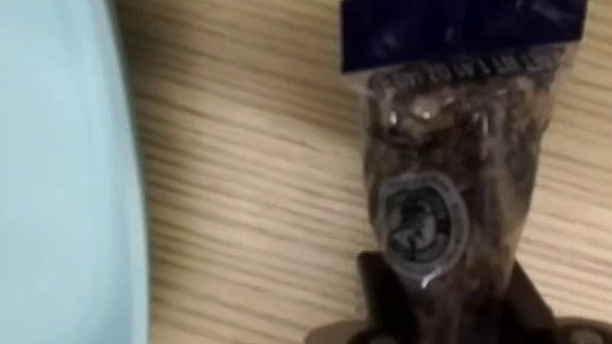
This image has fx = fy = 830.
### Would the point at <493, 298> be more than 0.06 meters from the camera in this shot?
Yes.

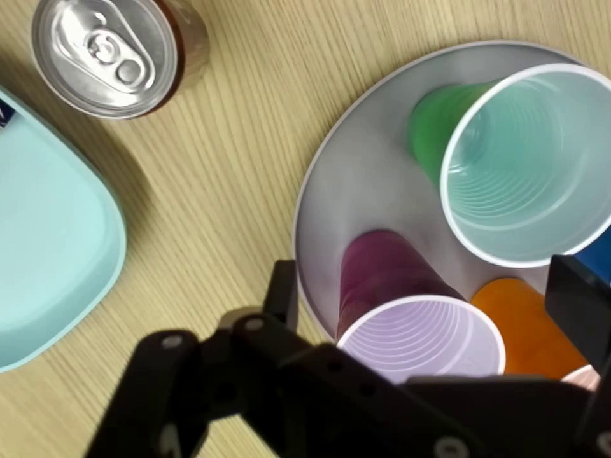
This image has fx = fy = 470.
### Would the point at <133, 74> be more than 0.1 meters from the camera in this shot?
Yes.

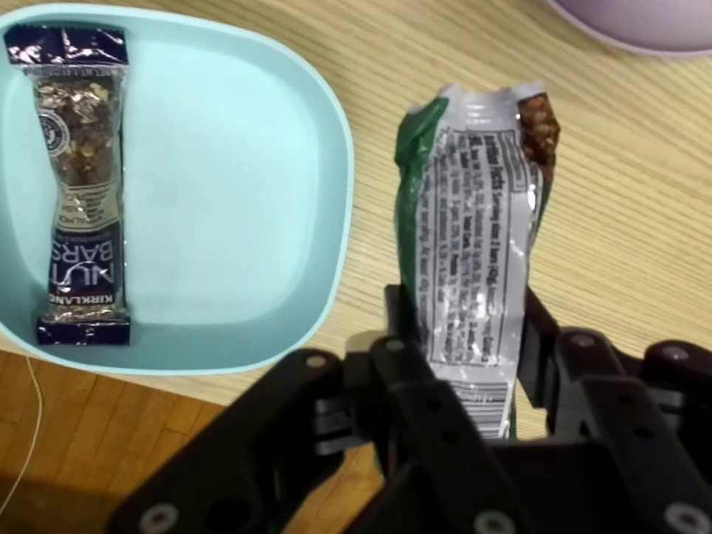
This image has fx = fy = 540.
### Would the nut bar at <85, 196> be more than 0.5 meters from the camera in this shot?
No.

